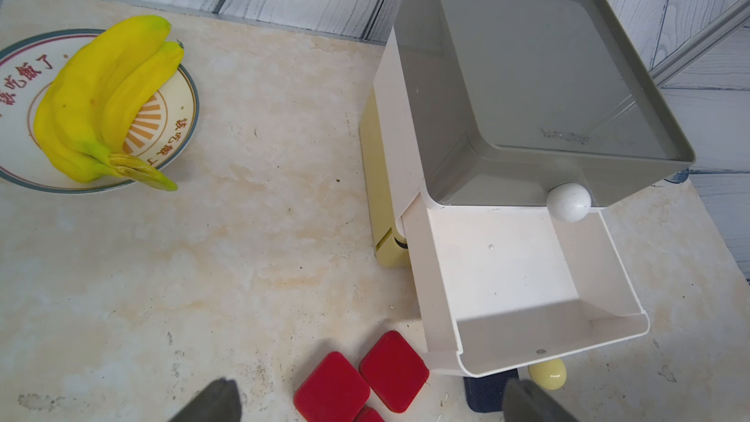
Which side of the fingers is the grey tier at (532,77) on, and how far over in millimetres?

right 128

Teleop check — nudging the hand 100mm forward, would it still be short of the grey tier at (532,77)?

yep

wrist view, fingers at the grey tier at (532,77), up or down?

up

